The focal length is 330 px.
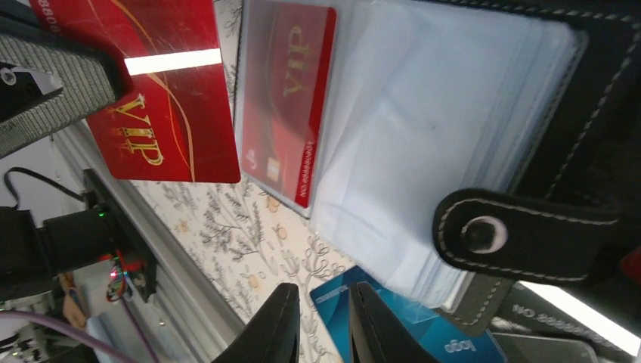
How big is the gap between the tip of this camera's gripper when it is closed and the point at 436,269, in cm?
4.2

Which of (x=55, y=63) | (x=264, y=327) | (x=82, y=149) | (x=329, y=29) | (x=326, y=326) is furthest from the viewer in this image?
(x=82, y=149)

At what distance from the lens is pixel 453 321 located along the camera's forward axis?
0.386ft

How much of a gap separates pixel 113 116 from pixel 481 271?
12.7 centimetres

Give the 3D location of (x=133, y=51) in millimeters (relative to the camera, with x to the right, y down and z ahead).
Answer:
(-59, -42, 101)

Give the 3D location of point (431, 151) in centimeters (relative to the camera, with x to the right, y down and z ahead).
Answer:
(3.5, -1.0, 10.4)

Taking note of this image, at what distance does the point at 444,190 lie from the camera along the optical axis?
0.104m

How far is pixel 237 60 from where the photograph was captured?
6.94 inches

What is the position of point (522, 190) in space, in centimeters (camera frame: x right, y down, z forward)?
(5.7, 0.2, 9.2)

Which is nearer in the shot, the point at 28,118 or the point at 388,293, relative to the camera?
the point at 28,118

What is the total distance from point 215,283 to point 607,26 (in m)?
0.265

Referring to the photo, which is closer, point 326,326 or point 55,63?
point 55,63

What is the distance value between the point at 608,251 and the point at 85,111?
16.2 centimetres

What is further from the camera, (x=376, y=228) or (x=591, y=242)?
(x=376, y=228)

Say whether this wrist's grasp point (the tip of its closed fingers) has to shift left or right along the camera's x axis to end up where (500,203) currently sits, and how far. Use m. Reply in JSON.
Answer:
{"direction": "right", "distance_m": 0.040}

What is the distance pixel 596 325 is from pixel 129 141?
0.535 feet

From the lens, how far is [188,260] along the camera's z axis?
0.289 m

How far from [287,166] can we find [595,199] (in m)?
0.114

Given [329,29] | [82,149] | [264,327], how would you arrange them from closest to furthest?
[264,327] < [329,29] < [82,149]

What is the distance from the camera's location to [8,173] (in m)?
0.542

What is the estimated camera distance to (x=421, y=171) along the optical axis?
0.108 meters

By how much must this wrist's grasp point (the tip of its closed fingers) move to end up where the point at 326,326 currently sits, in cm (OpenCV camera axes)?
(0.1, 4.3, 7.9)

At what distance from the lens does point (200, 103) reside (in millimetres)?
110

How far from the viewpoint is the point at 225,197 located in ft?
0.721

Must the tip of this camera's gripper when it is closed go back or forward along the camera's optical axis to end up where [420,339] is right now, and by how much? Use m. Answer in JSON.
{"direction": "forward", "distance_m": 0.038}

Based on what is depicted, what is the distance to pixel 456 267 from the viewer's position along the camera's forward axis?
82 millimetres

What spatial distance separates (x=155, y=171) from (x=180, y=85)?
0.128ft
